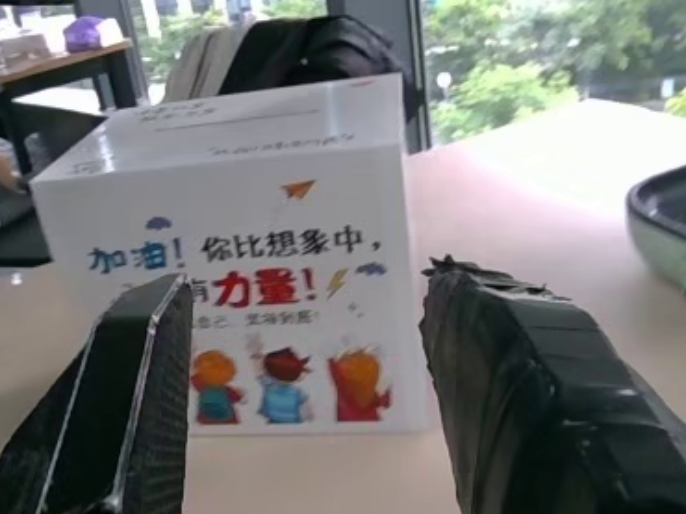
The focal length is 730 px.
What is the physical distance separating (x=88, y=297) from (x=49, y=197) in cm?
5.2

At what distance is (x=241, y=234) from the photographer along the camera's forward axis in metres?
0.314

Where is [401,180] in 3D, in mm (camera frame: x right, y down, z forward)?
(22, -30, 295)

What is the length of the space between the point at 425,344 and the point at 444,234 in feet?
1.373

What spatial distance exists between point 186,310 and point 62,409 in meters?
0.031

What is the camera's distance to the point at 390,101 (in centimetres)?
34.1

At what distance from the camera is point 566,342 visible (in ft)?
0.246

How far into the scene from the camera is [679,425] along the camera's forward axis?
68 mm

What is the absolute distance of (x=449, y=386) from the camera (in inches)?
3.59

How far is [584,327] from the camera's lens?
0.078m

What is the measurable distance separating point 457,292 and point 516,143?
0.584 m

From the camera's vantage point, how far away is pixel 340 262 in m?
0.312

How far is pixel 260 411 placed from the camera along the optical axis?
34.9cm

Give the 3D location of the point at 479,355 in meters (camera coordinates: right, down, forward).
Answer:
(0.014, 0.011, 0.082)

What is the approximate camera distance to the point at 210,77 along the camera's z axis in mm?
873

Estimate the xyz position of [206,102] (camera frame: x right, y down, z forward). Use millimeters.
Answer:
(-75, -85, 398)

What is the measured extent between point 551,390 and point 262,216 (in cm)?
24.8
